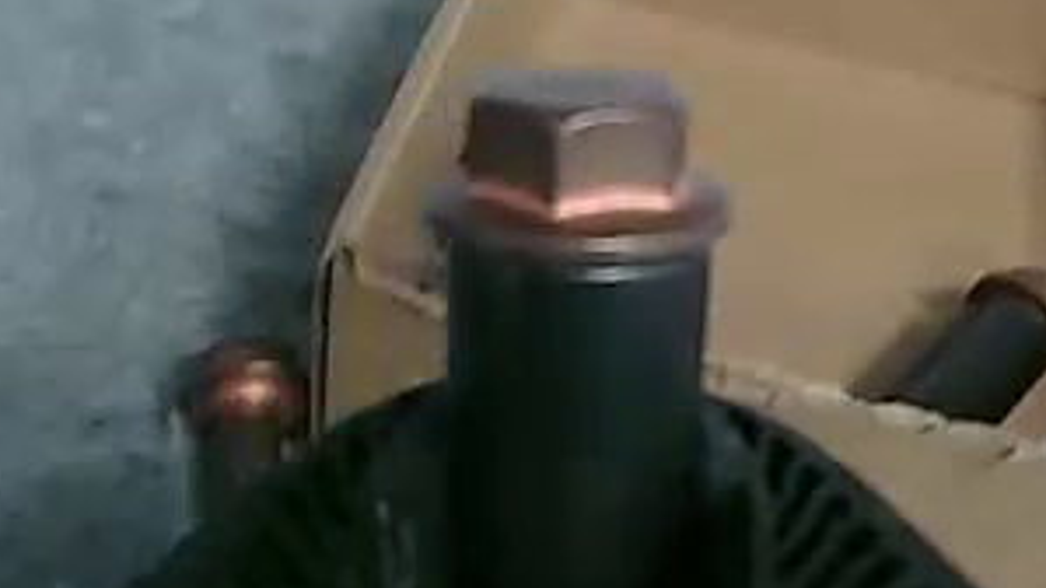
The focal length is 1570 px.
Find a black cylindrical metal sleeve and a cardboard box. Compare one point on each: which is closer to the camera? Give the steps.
Black cylindrical metal sleeve: pixel (571, 355), depth ≈ 10.9 cm
Cardboard box: pixel (939, 82), depth ≈ 37.0 cm
Compare the depths: 10.9 < 37.0
Answer: black cylindrical metal sleeve
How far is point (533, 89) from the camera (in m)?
0.112
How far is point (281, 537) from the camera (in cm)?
10.3
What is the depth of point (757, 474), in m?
0.115
